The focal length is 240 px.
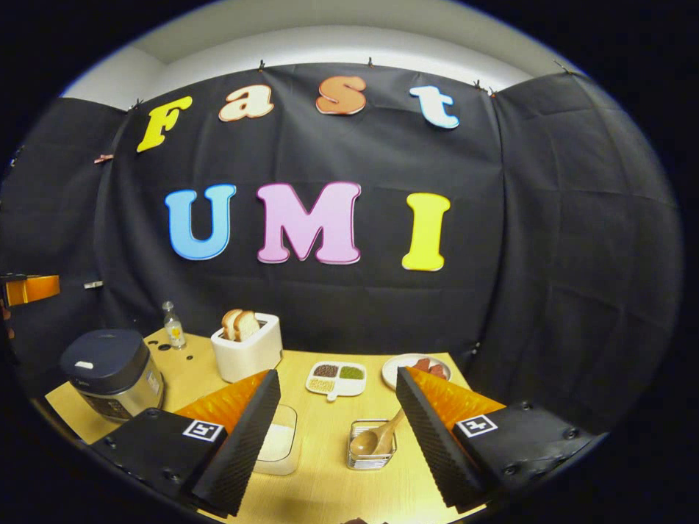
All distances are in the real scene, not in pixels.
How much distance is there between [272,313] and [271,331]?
22.5 centimetres

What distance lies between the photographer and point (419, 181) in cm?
82.2

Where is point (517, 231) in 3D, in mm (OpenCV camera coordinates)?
(699, -146, 791)

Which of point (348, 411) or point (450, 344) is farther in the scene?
point (450, 344)

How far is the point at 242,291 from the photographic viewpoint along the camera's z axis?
0.81 metres

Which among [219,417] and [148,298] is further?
[148,298]

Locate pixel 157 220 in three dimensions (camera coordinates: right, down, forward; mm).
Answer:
(-811, -209, 742)

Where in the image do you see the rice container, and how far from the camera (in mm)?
(278,442), 323 mm

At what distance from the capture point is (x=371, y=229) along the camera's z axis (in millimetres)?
826

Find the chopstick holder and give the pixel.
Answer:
[370,454]

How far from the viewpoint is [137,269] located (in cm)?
75.0

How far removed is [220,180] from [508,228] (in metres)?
1.18

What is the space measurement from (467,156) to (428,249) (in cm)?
51.3

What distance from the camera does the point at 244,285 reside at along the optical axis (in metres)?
0.81

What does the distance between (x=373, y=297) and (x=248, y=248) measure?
1.645 feet

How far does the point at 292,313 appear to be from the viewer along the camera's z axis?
2.747 feet

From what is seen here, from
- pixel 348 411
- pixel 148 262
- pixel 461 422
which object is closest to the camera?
pixel 461 422

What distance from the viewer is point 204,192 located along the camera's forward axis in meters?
0.75

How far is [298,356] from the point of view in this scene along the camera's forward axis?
713 mm
